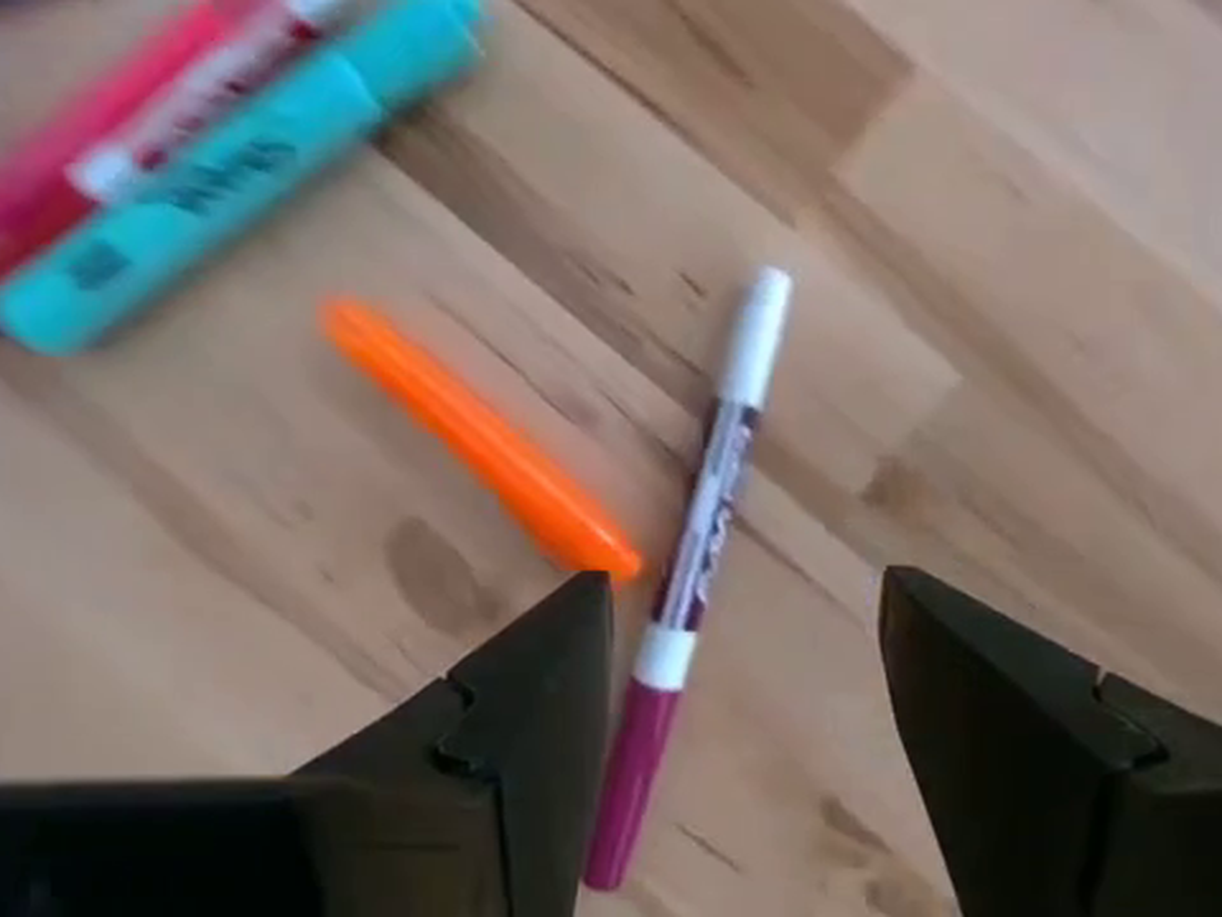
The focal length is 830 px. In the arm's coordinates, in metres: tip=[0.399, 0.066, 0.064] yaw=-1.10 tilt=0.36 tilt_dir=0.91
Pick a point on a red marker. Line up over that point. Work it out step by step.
Red marker: at (29, 248)
Where the gripper would land: (775, 532)
Gap right in the picture ~ -0.168 m
Gap up in the picture ~ 0.063 m
Picture right, in the arm's axes = (cos(yaw), sin(yaw)) = (cos(-1.10), sin(-1.10)) = (0.454, -0.891)
Picture up, in the arm's axes = (-sin(yaw), cos(yaw)) = (0.891, 0.454)
Move = gap right * picture right + gap up * picture up = -0.168 * (0.454, -0.891) + 0.063 * (0.891, 0.454) = (-0.020, 0.178) m
Target = tip + move = (0.399, 0.066) + (-0.020, 0.178) = (0.379, 0.244) m
Distance to move = sqrt((-0.020)**2 + 0.178**2) = 0.179 m
Lined up already (within 0.02 m)? 0.179 >= 0.02, so no
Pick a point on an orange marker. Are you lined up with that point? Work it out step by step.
Orange marker: at (479, 436)
Where the gripper would land: (775, 532)
Gap right in the picture ~ -0.063 m
Gap up in the picture ~ 0.021 m
Picture right, in the arm's axes = (cos(yaw), sin(yaw)) = (cos(-1.10), sin(-1.10)) = (0.454, -0.891)
Picture up, in the arm's axes = (-sin(yaw), cos(yaw)) = (0.891, 0.454)
Move = gap right * picture right + gap up * picture up = -0.063 * (0.454, -0.891) + 0.021 * (0.891, 0.454) = (-0.010, 0.066) m
Target = tip + move = (0.399, 0.066) + (-0.010, 0.066) = (0.389, 0.132) m
Distance to move = sqrt((-0.010)**2 + 0.066**2) = 0.067 m
Lined up (within 0.02 m)? 0.067 >= 0.02, so no
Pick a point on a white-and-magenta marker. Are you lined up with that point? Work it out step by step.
White-and-magenta marker: at (701, 574)
Where the gripper would land: (775, 532)
Gap right in the picture ~ -0.015 m
Gap up in the picture ~ -0.008 m
Picture right, in the arm's axes = (cos(yaw), sin(yaw)) = (cos(-1.10), sin(-1.10)) = (0.454, -0.891)
Picture up, in the arm's axes = (-sin(yaw), cos(yaw)) = (0.891, 0.454)
Move = gap right * picture right + gap up * picture up = -0.015 * (0.454, -0.891) + (-0.008) * (0.891, 0.454) = (-0.014, 0.010) m
Target = tip + move = (0.399, 0.066) + (-0.014, 0.010) = (0.385, 0.076) m
Distance to move = sqrt((-0.014)**2 + 0.010**2) = 0.017 m
Lined up (within 0.02 m)? 0.017 < 0.02, so yes
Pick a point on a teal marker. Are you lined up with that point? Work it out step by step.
Teal marker: at (230, 174)
Where the gripper would land: (775, 532)
Gap right in the picture ~ -0.113 m
Gap up in the picture ~ 0.075 m
Picture right, in the arm's axes = (cos(yaw), sin(yaw)) = (cos(-1.10), sin(-1.10)) = (0.454, -0.891)
Picture up, in the arm's axes = (-sin(yaw), cos(yaw)) = (0.891, 0.454)
Move = gap right * picture right + gap up * picture up = -0.113 * (0.454, -0.891) + 0.075 * (0.891, 0.454) = (0.016, 0.135) m
Target = tip + move = (0.399, 0.066) + (0.016, 0.135) = (0.415, 0.201) m
Distance to move = sqrt(0.016**2 + 0.135**2) = 0.136 m
Lined up (within 0.02 m)? 0.136 >= 0.02, so no
